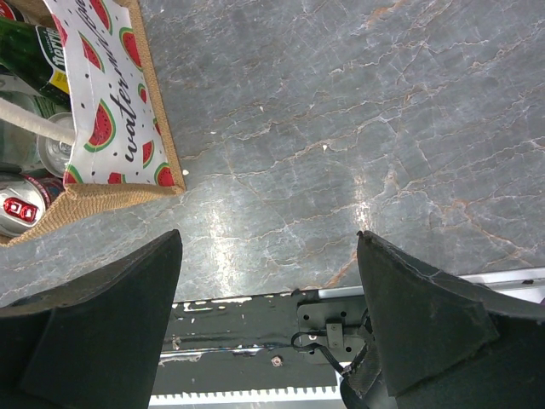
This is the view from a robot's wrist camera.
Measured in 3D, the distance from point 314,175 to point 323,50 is 5 inches.
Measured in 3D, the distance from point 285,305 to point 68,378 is 12 inches.
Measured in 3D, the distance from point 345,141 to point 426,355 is 11 inches.
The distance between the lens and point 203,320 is 15 inches.
